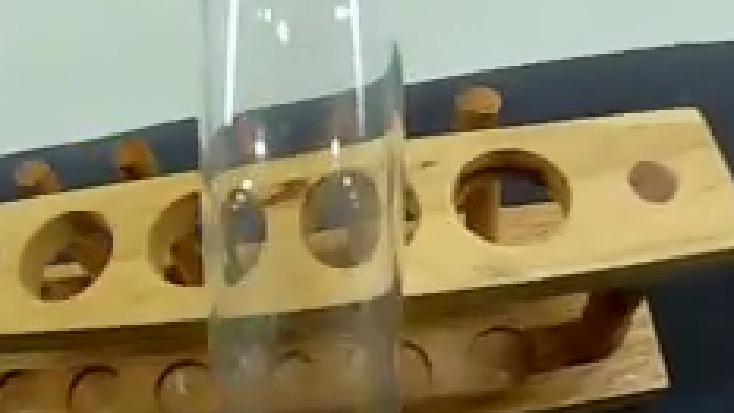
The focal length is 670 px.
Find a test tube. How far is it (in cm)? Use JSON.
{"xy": [303, 140], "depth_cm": 8.7}
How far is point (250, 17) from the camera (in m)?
0.088
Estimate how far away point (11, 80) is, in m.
1.652
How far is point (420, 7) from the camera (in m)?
1.570
